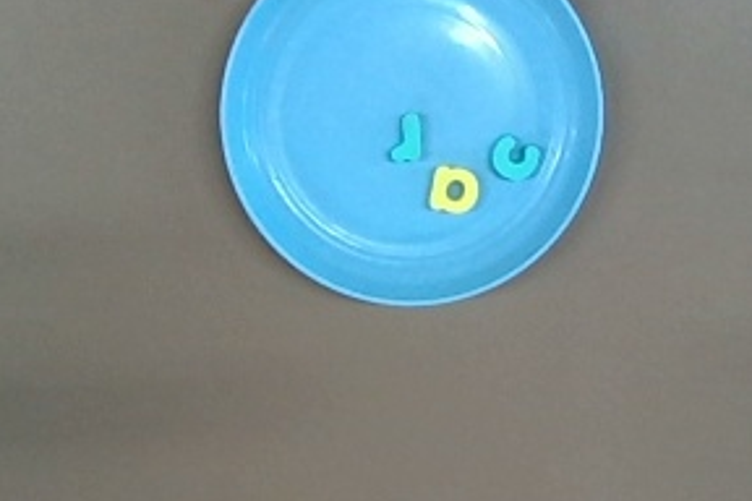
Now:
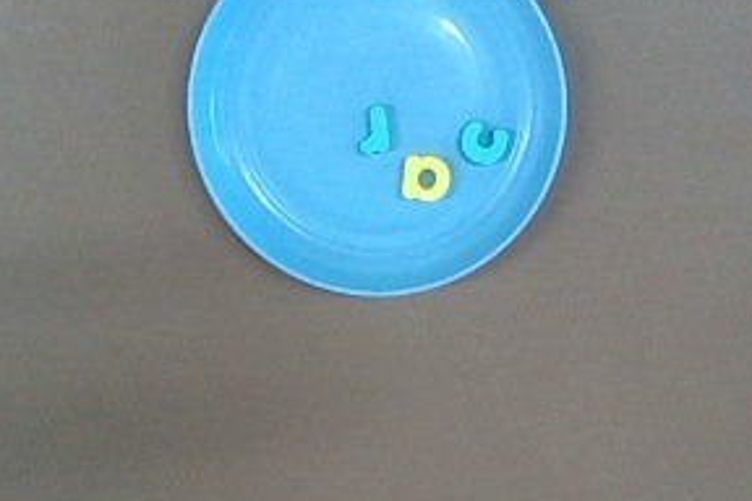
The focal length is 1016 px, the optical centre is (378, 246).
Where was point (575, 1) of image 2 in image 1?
[615, 24]
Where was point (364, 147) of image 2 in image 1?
[394, 154]
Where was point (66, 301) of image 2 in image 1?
[75, 291]
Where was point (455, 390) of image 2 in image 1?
[466, 403]
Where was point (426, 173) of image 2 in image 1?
[455, 185]
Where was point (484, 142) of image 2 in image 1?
[515, 157]
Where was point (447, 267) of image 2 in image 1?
[470, 281]
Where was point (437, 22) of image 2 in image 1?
[477, 34]
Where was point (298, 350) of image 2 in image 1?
[311, 355]
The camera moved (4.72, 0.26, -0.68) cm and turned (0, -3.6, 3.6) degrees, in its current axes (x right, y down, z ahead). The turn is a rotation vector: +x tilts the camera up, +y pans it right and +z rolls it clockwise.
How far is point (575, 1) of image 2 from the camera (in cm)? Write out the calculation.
Match in image 1: (615, 24)
Lens distortion: small
With the camera's turn undone = (615, 24) rotated by (0, 3.6, -3.6) degrees = (669, 4)
Disparity in x = 669 - 575 = 94 px
Pixels from centre = 669 - 378 = 291 px
Depth = (focal length × move right - pixels from centre × move ahead) / disparity = (1016 × 4.72 - 291 × (-0.68)) / 94 = (4795.52 - (-197.88)) / 94 = 4993.4 / 94 = 53.1 cm
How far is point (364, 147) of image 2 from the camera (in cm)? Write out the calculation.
Match in image 1: (394, 154)
Lens distortion: small
With the camera's turn undone = (394, 154) rotated by (0, 3.6, -3.6) degrees = (452, 151)
Disparity in x = 452 - 364 = 88 px
Pixels from centre = 452 - 378 = 74 px
Depth = (focal length × move right - pixels from centre × move ahead) / disparity = (1016 × 4.72 - 74 × (-0.68)) / 88 = (4795.52 - (-50.32)) / 88 = 4845.84 / 88 = 55.1 cm
